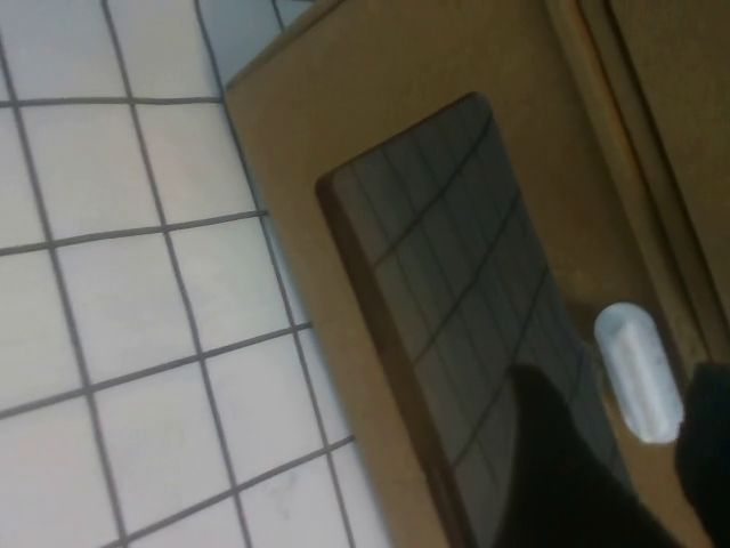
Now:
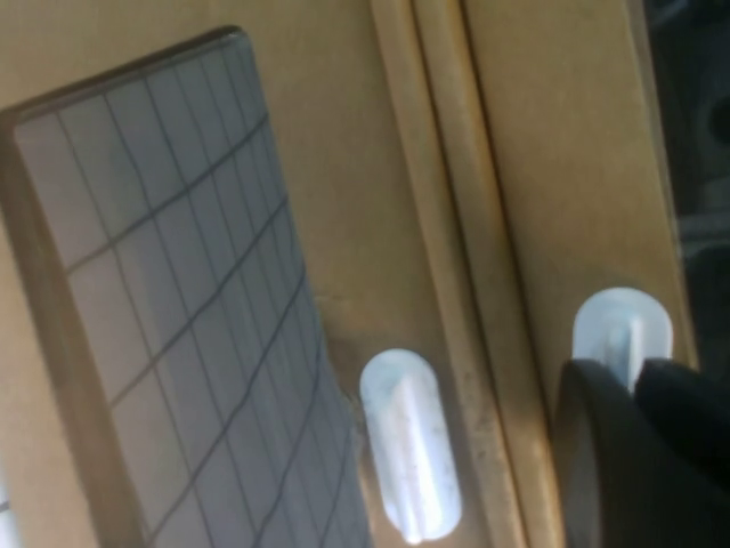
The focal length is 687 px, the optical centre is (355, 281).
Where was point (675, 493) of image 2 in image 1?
on the gripper
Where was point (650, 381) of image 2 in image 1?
on the gripper
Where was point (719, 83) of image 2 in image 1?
out of view
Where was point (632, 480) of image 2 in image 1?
on the gripper
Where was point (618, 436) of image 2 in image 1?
on the gripper
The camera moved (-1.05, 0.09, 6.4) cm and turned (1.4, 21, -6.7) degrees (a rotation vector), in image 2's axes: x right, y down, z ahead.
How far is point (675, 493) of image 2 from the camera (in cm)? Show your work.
In image 1: it moves with the camera, so can't triangulate
Depth: about 6.9 cm
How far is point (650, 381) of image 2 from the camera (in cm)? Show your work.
In image 1: it moves with the camera, so can't triangulate
Depth: about 10.7 cm
